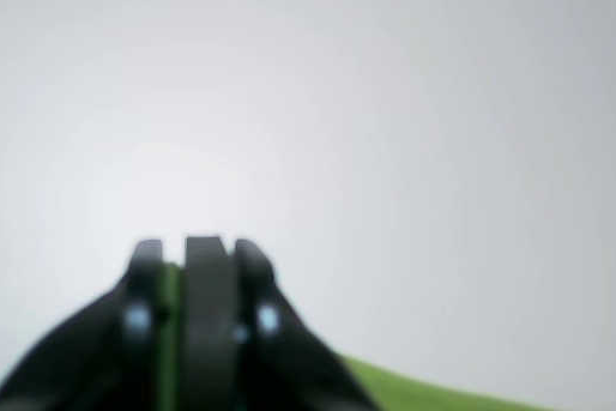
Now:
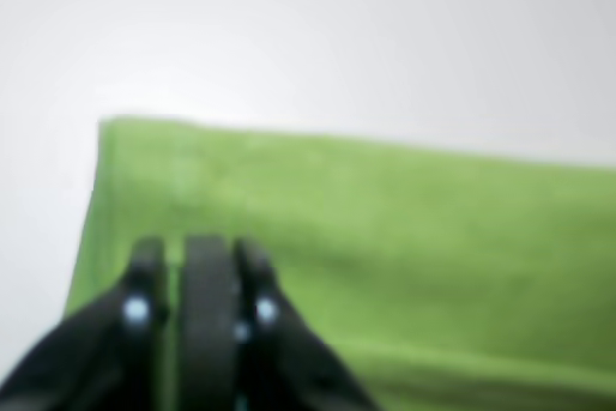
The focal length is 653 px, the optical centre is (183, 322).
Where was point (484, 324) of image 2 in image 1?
out of view
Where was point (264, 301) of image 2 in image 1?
on the gripper
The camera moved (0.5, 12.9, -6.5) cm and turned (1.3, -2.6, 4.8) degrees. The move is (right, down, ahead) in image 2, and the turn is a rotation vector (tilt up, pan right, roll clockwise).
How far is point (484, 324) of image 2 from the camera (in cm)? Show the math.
Same point in image 1: out of view, so can't triangulate
Depth ≈ 15.9 cm
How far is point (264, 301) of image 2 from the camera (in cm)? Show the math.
Same point in image 1: it moves with the camera, so can't triangulate
Depth ≈ 10.3 cm
